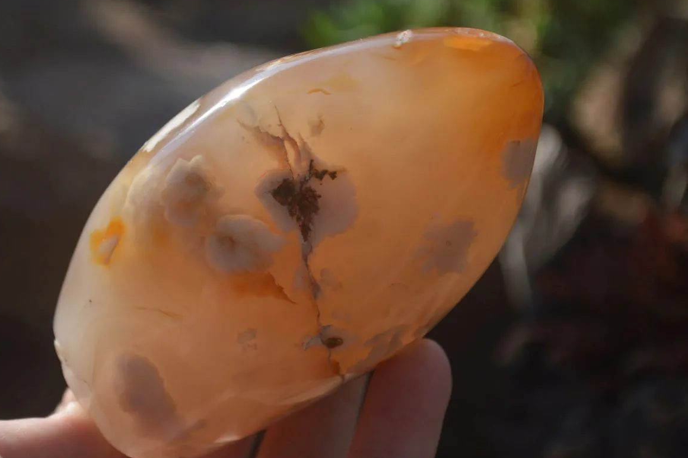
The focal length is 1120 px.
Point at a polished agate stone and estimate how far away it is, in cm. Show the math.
Position in the image: (293, 234)
Edge pixels: (79, 396), (528, 61)
Apparent span = sqrt((528 - 79)^2 + (396 - 61)^2) = 560 px
Real span: about 12.0 cm
Distance from the camera = focal length * real span / apparent span = 1120 * 12.0 / 560 = 24.0 cm
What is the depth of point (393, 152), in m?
0.237
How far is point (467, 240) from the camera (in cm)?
24.7
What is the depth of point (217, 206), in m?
0.237
